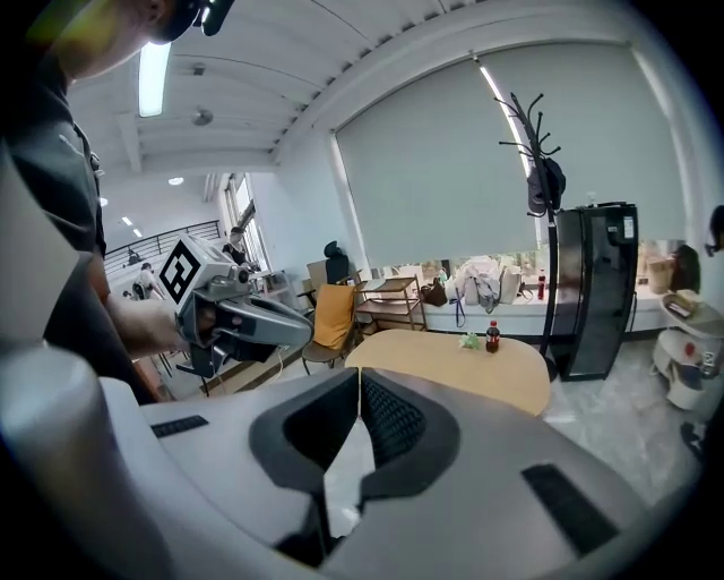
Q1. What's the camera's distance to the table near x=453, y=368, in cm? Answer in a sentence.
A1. The range from the camera to the table near x=453, y=368 is 68.4 centimeters.

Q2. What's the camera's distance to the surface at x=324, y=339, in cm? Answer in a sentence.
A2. The range from the camera to the surface at x=324, y=339 is 131.9 centimeters.

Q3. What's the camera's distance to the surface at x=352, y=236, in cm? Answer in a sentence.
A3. The range from the camera to the surface at x=352, y=236 is 195.8 centimeters.

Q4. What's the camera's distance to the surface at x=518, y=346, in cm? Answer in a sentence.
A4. The range from the camera to the surface at x=518, y=346 is 64.0 centimeters.

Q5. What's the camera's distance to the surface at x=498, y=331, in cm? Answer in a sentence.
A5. The range from the camera to the surface at x=498, y=331 is 65.3 centimeters.

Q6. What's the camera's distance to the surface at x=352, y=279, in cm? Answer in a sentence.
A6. The range from the camera to the surface at x=352, y=279 is 170.3 centimeters.

